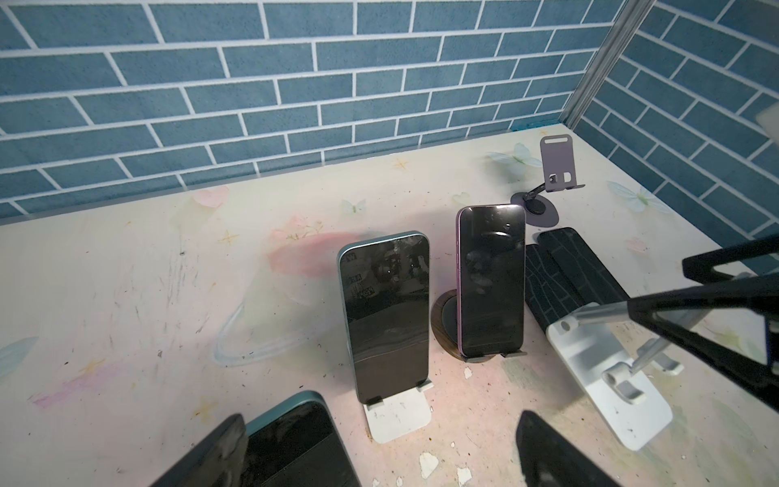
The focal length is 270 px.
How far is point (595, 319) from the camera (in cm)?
25.5
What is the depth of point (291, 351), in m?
0.312
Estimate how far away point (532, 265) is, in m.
0.404
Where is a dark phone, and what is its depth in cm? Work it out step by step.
Location: (491, 227)
Edges: (490, 205), (490, 354)
Size in the image = 354 - 205 = 149 px
Actual size ≈ 14.4 cm
Depth = focal length × actual size / size in the image = 270 × 14.4 / 149 = 26.1 cm
